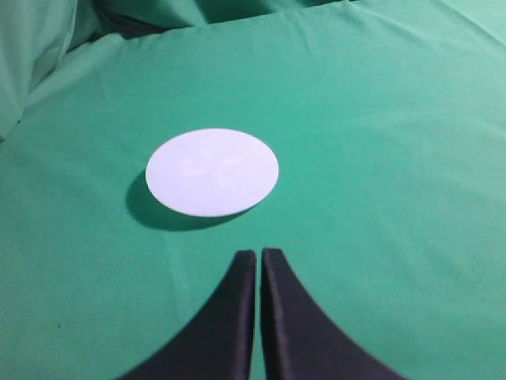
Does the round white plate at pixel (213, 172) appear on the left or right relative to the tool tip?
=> left
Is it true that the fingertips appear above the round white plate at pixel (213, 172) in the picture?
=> no
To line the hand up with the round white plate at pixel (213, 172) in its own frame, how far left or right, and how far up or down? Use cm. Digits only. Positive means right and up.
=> -3.9, -4.7
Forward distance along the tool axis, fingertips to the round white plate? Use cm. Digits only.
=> 22.2
